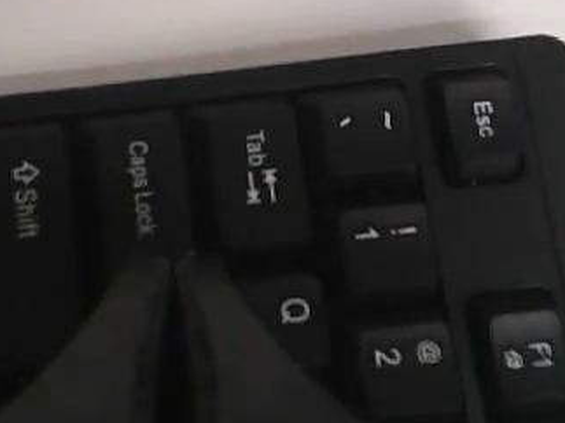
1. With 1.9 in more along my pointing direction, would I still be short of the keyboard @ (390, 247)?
nope
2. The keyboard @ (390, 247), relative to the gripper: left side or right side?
right
